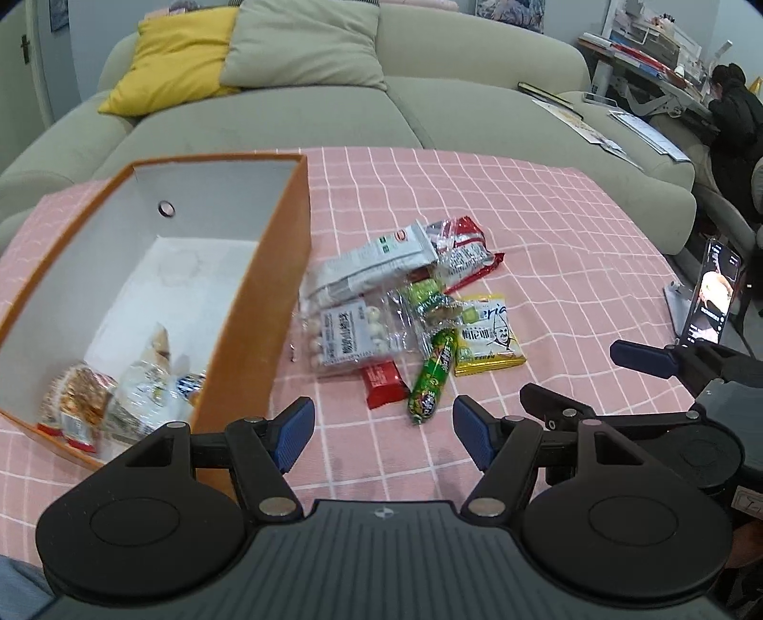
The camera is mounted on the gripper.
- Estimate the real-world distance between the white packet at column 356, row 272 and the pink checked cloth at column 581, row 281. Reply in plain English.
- Best guess: 29.5 cm.
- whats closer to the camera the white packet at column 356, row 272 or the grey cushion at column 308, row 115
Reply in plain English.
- Going with the white packet.
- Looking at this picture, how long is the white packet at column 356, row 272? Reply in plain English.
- That's around 14.0 cm.
